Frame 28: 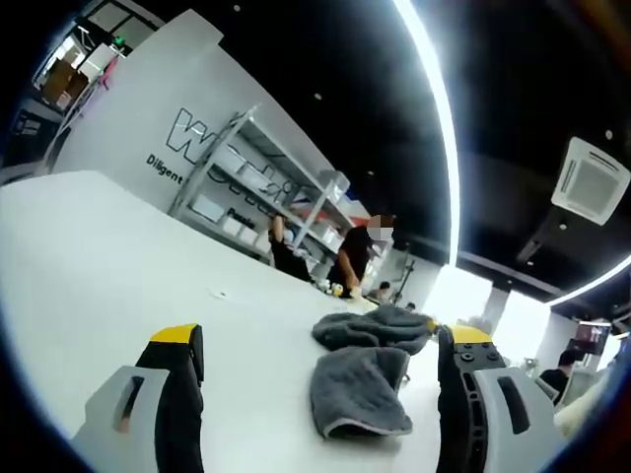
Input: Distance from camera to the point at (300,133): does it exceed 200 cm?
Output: yes
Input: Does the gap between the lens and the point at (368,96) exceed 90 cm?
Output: yes
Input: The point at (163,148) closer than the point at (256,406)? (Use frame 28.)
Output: no
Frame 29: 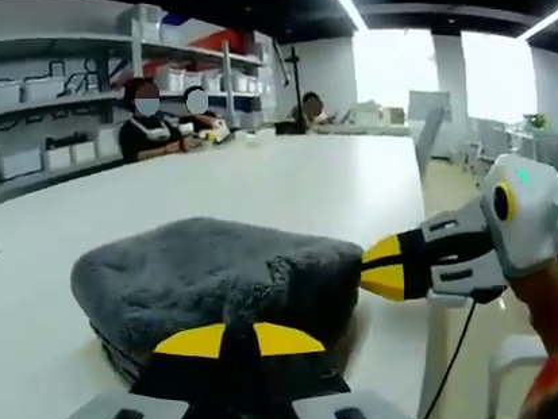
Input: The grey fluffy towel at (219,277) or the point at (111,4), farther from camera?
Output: point at (111,4)
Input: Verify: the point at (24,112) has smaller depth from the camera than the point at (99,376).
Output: no
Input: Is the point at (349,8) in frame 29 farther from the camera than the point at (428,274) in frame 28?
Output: no
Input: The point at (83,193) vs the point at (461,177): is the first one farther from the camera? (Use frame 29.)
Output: no
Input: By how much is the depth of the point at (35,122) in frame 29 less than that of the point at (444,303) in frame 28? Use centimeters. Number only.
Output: 324
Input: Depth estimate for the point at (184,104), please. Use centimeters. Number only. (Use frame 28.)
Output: 166
